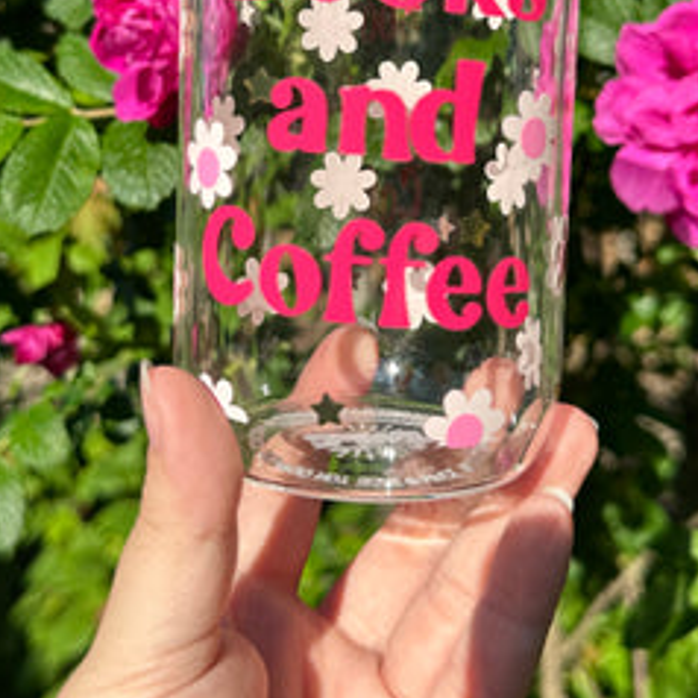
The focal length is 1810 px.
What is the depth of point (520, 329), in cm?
32.5
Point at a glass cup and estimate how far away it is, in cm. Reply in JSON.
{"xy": [376, 83], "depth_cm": 31.2}
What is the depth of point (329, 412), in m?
0.34
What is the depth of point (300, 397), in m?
0.34
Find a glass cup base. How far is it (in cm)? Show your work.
Location: (373, 456)
Edges: (247, 447), (523, 464)
Size in pixels = √((523 − 247)² + (464 − 447)²) = 277 px
Physical size ≈ 4.9 cm
Distance = focal length × physical size / size in pixels = 1810 × 4.9 / 277 = 32.0 cm
